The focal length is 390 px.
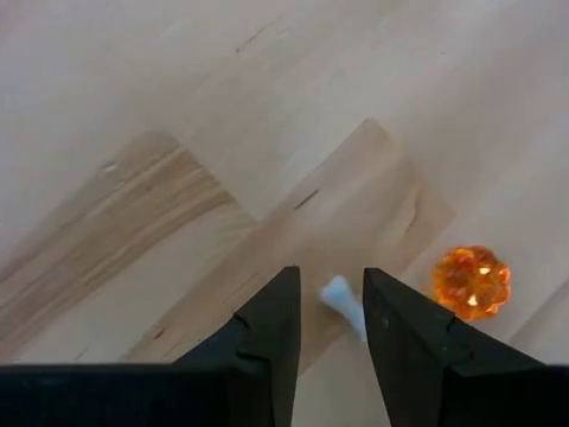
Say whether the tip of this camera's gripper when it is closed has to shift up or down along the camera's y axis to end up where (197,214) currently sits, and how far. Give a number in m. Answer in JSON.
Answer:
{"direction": "up", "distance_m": 0.020}

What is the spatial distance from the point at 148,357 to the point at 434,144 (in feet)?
0.360

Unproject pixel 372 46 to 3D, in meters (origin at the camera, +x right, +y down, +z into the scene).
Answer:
(0.027, -0.051, 0.118)

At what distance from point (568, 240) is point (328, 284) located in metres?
0.084

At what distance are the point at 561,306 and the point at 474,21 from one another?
9.9 cm

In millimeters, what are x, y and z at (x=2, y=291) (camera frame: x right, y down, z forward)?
(-80, 22, 111)

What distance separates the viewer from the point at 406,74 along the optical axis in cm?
11.9

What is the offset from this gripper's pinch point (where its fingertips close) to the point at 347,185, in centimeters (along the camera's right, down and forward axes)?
(0.5, -2.9, 1.0)

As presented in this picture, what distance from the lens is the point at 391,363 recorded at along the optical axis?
8.2cm

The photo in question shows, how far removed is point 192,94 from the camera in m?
0.114

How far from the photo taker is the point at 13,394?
1.42 inches

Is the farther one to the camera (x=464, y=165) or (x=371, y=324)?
(x=464, y=165)

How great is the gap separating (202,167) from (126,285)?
41 mm

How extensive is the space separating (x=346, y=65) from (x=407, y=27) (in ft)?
0.076

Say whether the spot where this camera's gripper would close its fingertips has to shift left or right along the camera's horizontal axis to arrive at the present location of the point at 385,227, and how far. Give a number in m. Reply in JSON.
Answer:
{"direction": "right", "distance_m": 0.018}

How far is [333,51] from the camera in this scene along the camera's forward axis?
0.383 ft

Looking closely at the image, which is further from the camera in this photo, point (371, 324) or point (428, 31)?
point (428, 31)

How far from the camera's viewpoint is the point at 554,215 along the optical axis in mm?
125

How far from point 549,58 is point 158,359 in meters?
0.157

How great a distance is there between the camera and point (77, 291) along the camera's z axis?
4.44 inches

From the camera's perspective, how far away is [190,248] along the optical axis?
115mm

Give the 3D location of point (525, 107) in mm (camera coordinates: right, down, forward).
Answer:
(79, -35, 123)

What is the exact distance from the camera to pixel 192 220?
11.5cm

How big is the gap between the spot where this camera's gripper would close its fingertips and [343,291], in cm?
1.2

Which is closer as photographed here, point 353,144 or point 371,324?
point 371,324
